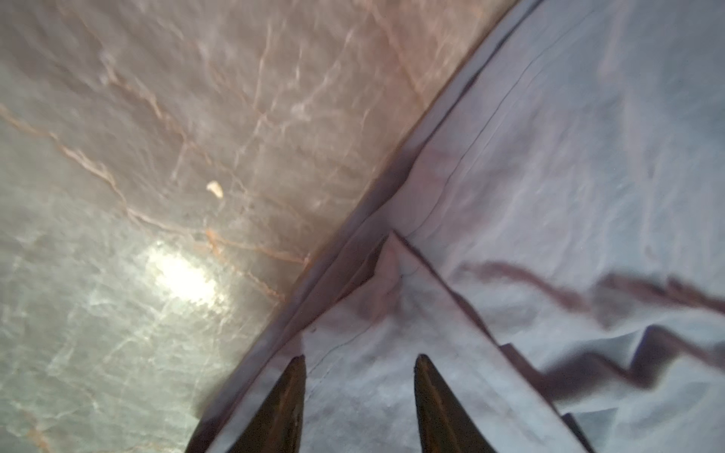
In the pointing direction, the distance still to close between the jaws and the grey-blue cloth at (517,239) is 1.9 inches.
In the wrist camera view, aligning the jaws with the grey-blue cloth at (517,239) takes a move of 3.1 inches to the right and 1.0 inches up.
